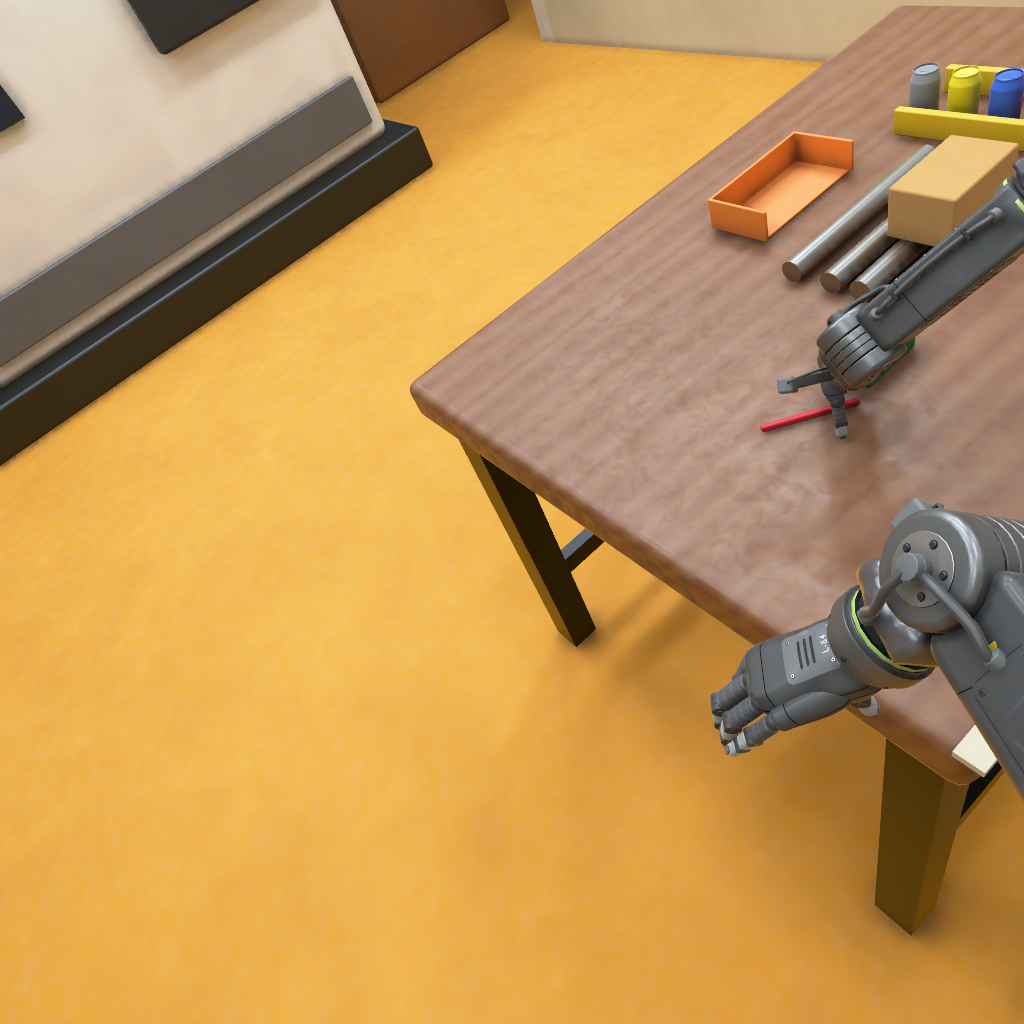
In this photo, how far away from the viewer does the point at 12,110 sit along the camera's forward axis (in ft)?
9.980

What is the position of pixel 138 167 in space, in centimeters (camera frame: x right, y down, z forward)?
(-165.1, -152.3, 342.1)

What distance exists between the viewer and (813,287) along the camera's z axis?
47.25 inches

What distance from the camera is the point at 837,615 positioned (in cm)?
47.0

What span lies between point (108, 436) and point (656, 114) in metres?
2.924

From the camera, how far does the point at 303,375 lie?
3.188 metres

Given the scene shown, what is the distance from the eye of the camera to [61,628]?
263.4 cm

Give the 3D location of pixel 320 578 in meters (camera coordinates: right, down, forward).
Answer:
(-0.591, 0.205, 2.388)

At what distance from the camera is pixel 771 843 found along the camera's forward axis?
4.955 ft

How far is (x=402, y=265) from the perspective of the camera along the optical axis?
11.575 ft

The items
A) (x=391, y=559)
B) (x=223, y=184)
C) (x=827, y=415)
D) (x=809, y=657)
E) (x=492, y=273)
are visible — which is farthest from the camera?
(x=223, y=184)

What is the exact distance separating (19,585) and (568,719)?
2.238 m

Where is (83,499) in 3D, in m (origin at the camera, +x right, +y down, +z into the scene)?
(-1.725, -0.050, 3.115)

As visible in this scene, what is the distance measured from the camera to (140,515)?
9.564 ft

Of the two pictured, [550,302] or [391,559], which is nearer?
[550,302]

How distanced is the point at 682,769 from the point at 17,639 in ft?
7.577

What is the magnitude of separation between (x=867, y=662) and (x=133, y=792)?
7.060 ft

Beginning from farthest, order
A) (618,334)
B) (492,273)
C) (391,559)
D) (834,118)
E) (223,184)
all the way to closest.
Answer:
(223,184) > (492,273) > (391,559) > (834,118) > (618,334)

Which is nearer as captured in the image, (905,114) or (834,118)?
(905,114)

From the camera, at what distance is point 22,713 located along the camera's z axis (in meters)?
2.425

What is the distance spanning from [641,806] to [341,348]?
2283 mm

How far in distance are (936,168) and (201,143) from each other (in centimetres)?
337.4

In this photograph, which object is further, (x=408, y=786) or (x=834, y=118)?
(x=408, y=786)
